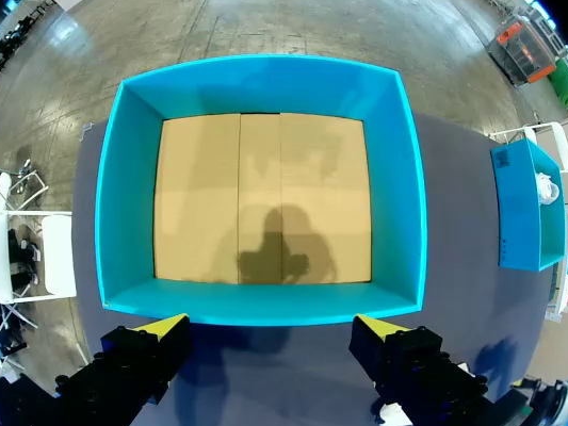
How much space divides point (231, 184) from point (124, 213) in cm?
16.7

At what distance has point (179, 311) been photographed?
19.7 cm

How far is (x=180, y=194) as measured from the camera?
335 mm

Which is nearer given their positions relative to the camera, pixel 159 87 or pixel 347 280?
pixel 159 87

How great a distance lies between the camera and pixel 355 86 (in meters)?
0.27

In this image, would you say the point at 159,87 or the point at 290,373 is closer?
the point at 159,87

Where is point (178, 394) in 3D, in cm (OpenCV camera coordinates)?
(-20.8, 35.7, 30.1)

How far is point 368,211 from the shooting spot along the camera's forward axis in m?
0.35

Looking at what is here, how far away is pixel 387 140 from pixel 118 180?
36.5 centimetres

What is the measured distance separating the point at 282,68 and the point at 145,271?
13.71 inches

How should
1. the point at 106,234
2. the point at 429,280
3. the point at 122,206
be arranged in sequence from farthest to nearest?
the point at 429,280 → the point at 122,206 → the point at 106,234

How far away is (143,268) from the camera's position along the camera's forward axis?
28.6cm

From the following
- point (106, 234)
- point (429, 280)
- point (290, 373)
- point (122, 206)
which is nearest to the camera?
point (106, 234)

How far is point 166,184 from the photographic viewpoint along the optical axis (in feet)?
1.10

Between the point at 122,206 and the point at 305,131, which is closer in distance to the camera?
the point at 122,206

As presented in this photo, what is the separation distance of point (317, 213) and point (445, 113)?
1.64m

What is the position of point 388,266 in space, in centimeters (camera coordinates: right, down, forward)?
(14.8, 7.3, 28.6)

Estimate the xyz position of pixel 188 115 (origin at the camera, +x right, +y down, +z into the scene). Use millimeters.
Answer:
(-163, -173, 341)

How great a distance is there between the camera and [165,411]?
29.2 centimetres

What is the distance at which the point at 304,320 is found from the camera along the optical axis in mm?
196

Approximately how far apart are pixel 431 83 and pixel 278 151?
172.7cm

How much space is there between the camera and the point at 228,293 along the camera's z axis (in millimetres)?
274

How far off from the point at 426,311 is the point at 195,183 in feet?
1.58
